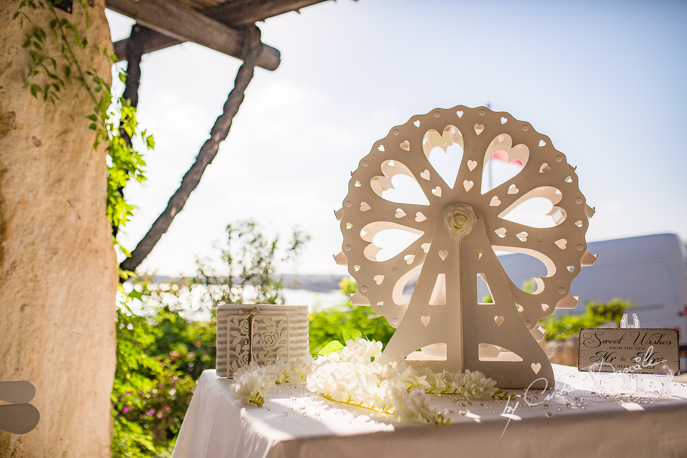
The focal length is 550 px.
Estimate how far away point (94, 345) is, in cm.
162.3
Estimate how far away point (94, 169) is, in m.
1.641
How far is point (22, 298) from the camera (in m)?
1.445
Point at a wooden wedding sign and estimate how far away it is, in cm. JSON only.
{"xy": [628, 350], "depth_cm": 119.4}
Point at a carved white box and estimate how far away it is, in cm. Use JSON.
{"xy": [259, 335], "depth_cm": 133.2}
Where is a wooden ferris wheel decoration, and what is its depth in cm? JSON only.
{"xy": [464, 241], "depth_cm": 122.2}
